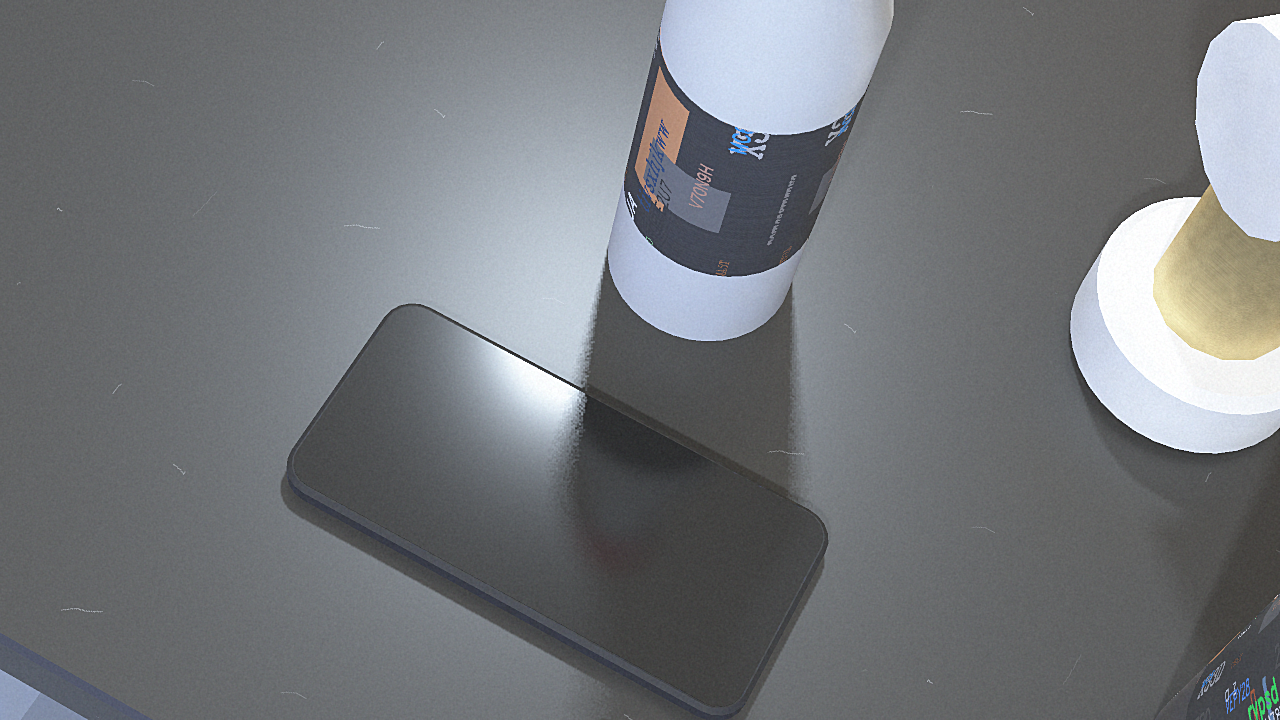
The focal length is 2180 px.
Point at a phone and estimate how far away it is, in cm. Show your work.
Pixel: (560, 509)
Edge pixels: (336, 385), (783, 629)
Size in the image = √((783 - 336)² + (629 - 385)²) = 509 px
Physical size ≈ 15.1 cm
Distance from the camera = focal length × physical size / size in the image = 2180 × 15.1 / 509 = 64.7 cm
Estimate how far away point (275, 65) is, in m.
0.71
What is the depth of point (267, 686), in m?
0.61
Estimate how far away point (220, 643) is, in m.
0.62
